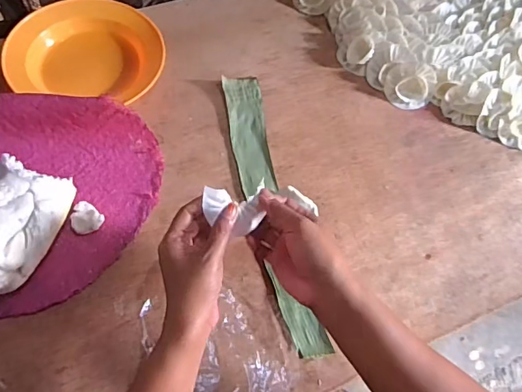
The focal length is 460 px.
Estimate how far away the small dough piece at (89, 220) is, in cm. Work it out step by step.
Edge pixels: (69, 218), (105, 218)
Physical size ≈ 4.4 cm
Apparent size = 105 - 69 = 36 px
Depth = focal length × physical size / apparent size = 460 × 4.4 / 36 = 56.2 cm
